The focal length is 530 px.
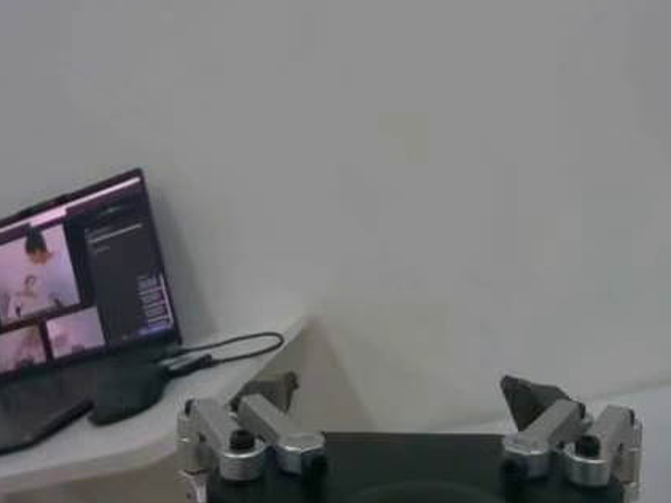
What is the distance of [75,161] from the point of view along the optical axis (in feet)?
2.656

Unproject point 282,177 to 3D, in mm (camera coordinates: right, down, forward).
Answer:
(-69, -99, 715)

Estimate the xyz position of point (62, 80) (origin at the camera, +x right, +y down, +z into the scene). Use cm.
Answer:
(-39.5, -24.9, 79.6)

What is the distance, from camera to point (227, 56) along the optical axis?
2.343 feet

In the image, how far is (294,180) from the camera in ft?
2.331

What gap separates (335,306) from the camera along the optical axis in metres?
0.719

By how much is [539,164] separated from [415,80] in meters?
0.184

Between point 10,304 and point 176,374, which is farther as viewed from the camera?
point 10,304

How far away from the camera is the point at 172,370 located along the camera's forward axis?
1.926 ft

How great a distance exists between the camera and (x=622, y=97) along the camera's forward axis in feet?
1.882

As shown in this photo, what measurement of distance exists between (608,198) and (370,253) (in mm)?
300

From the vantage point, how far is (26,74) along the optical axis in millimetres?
814

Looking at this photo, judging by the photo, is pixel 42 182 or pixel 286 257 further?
pixel 42 182

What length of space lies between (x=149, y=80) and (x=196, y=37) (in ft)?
0.307

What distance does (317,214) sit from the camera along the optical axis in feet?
2.320

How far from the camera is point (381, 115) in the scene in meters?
0.662

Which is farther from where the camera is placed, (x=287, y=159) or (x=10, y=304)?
(x=10, y=304)

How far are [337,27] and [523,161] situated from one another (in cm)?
28.8

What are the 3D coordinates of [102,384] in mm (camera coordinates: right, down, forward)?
(-225, 129, 527)

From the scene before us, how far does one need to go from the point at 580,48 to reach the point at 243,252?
1.648 ft

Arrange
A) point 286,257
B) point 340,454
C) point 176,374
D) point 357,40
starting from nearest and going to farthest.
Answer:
point 340,454 < point 176,374 < point 357,40 < point 286,257

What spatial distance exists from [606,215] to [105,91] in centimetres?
69.8

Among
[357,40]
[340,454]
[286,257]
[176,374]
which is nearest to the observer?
[340,454]
